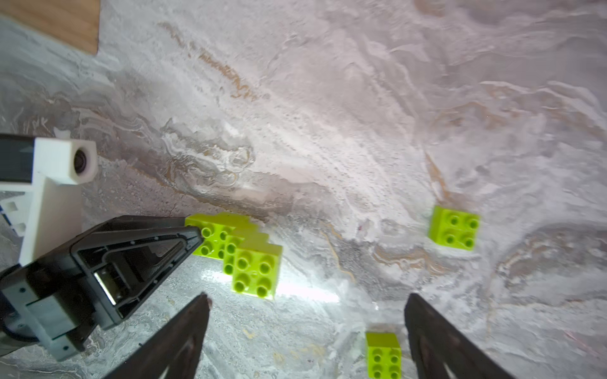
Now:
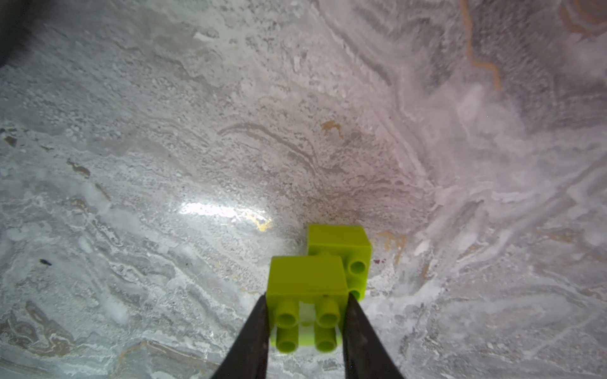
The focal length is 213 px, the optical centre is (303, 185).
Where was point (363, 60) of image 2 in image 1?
[294, 267]
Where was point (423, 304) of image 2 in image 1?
out of view
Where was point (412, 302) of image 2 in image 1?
out of view
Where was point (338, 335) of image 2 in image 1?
moved
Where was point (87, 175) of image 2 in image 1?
[173, 304]
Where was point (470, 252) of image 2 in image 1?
[359, 360]
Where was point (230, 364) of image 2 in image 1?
on the gripper
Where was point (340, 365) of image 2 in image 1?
out of view
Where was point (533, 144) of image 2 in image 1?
[377, 306]
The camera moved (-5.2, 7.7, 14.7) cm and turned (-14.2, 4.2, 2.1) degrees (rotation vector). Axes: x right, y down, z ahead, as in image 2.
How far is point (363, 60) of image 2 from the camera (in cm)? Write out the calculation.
In image 1: (294, 267)
Lens distortion: small, but non-square pixels can throw off triangulation
Depth ≈ 9.6 cm
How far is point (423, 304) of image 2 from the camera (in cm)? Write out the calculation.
In image 1: out of view, so can't triangulate
Depth ≈ 14.0 cm
